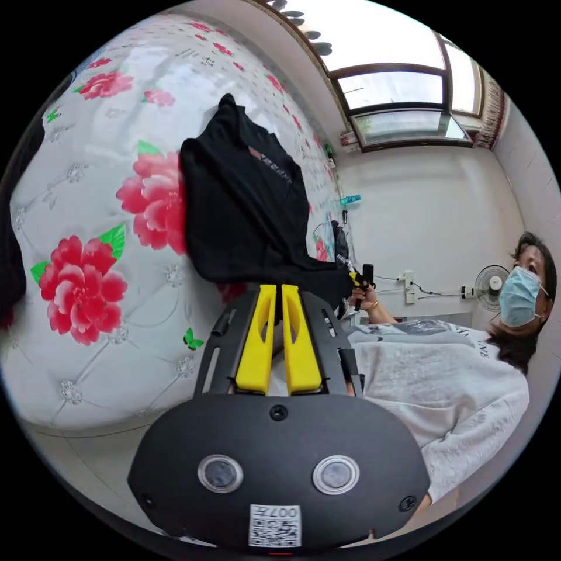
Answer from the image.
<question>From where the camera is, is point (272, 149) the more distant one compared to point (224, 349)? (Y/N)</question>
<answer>Y</answer>
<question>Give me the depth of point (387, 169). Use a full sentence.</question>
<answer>The estimated depth of point (387, 169) from the camera is 133.0 cm.</answer>
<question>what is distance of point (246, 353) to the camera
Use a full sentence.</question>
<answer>The camera depth at point (246, 353) is 7.3 cm.</answer>
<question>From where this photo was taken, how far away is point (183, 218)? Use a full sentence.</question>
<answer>In camera coordinates, point (183, 218) has a depth of 22.1 cm.</answer>
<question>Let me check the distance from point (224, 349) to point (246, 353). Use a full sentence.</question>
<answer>The Euclidean distance from point (224, 349) to point (246, 353) measures 1.1 cm.</answer>
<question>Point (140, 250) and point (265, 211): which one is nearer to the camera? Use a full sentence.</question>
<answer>Point (140, 250) and point (265, 211) differ in depth, and the closer of them is point (140, 250).</answer>
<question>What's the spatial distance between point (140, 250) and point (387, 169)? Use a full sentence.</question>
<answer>The Euclidean distance from point (140, 250) to point (387, 169) measures 217.8 cm.</answer>
